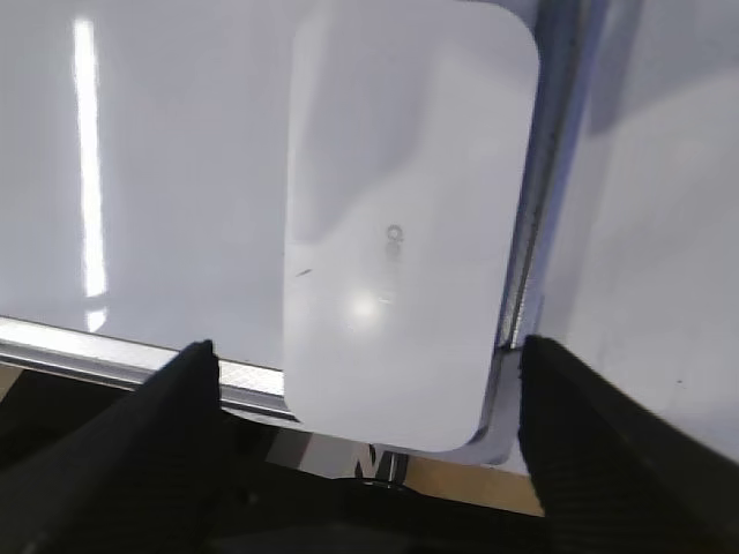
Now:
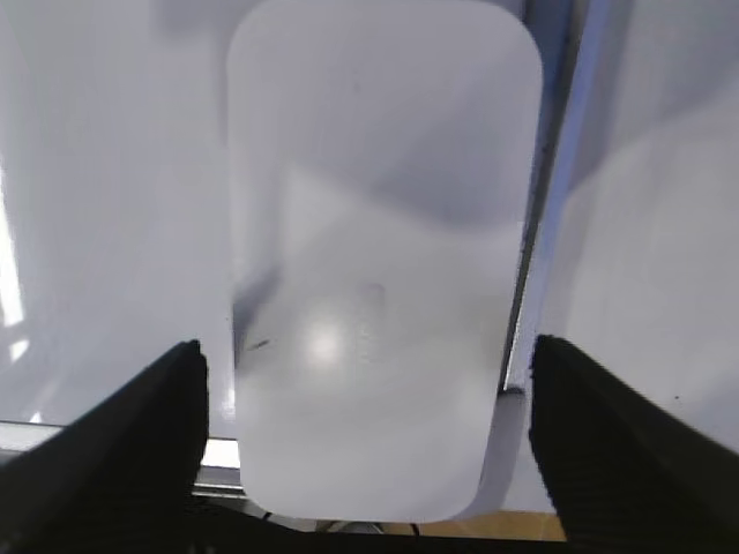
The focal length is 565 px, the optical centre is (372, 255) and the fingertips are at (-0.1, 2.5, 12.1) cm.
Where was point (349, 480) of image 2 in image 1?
[370, 403]
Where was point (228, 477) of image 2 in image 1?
[275, 403]
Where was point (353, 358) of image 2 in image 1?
[376, 296]
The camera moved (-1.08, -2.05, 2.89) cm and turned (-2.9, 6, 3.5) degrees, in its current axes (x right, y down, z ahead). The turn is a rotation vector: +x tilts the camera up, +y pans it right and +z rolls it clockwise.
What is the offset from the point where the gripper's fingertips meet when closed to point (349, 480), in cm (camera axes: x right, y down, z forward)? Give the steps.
In image 1: (370, 403)
Lens distortion: small
Without the rotation = (370, 403) rotated by (2.9, -6, -3.5) degrees = (319, 375)
Disparity in y = 375 - 480 = -105 px
Pixels from centre = 375 - 255 = 120 px
Depth = (focal length * move down - pixels from centre * move ahead) / disparity = (565 * (-2.05) - 120 * 2.89) / (-105) = (-1158.25 - 346.8) / (-105) = -1505.05 / (-105) = 14.3 cm
Right of the camera = (x - centre x) * depth / focal length = (349 - 372) * 14.3 / 565 = -0.6 cm
Down from the camera = (y - centre y) * depth / focal length = (480 - 255) * 14.3 / 565 = 5.7 cm
From the fingertips = (right, down, depth) - fingertips = (-0.6, 5.7, 14.3) - (-0.1, 2.5, 12.1) = (-0.5, 3.2, 2.2) cm
Between the fingers? no
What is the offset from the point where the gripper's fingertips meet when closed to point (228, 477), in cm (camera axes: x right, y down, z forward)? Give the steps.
In image 1: (275, 403)
Lens distortion: small
Without the rotation = (275, 403) rotated by (2.9, -6, -3.5) degrees = (223, 383)
Disparity in y = 383 - 477 = -94 px
Pixels from centre = 383 - 255 = 128 px
Depth = (focal length * move down - pixels from centre * move ahead) / disparity = (565 * (-2.05) - 128 * 2.89) / (-94) = (-1158.25 - 369.92) / (-94) = -1528.17 / (-94) = 16.3 cm
Right of the camera = (x - centre x) * depth / focal length = (228 - 372) * 16.3 / 565 = -4.2 cm
Down from the camera = (y - centre y) * depth / focal length = (477 - 255) * 16.3 / 565 = 6.4 cm
From the fingertips = (right, down, depth) - fingertips = (-4.2, 6.4, 16.3) - (-0.1, 2.5, 12.1) = (-4.1, 3.9, 4.2) cm
Between the fingers? no
